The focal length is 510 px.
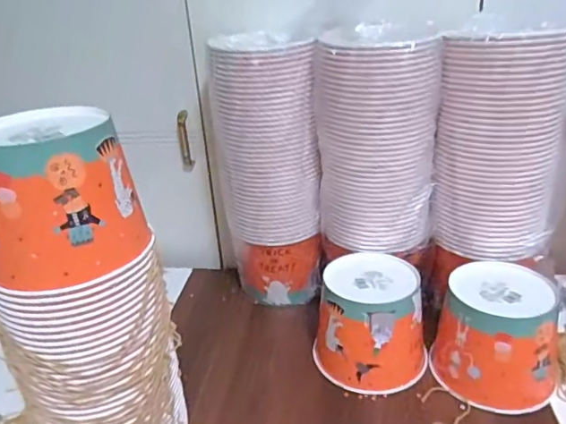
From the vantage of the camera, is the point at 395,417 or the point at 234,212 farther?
the point at 234,212

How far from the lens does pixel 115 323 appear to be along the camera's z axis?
49.7cm

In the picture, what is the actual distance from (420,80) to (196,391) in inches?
20.57

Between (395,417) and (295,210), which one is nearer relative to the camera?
(395,417)

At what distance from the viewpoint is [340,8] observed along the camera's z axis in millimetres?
774

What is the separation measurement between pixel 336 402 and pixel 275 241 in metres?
0.267

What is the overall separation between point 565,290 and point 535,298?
23.9cm

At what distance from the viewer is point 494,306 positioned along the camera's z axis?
641 millimetres

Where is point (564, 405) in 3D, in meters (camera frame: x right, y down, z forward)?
(0.359, 0.248, 0.653)

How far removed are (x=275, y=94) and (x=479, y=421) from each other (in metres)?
0.507

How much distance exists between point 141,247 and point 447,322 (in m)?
0.417

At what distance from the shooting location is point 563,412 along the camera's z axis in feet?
2.106

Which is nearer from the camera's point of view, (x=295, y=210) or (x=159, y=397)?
(x=159, y=397)

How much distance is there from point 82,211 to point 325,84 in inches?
15.24

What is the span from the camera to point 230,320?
858 mm

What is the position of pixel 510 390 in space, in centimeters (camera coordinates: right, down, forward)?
(28.6, 22.5, 64.1)

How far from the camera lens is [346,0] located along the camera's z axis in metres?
0.778

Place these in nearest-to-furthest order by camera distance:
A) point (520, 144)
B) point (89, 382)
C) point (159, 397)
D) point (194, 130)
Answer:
point (89, 382)
point (159, 397)
point (520, 144)
point (194, 130)

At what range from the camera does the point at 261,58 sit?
69.0 centimetres

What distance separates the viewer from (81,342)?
490mm

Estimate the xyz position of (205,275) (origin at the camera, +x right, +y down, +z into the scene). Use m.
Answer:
(-0.154, 0.125, 1.002)

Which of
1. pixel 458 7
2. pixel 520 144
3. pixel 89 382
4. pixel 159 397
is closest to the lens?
pixel 89 382

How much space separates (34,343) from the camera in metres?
0.482
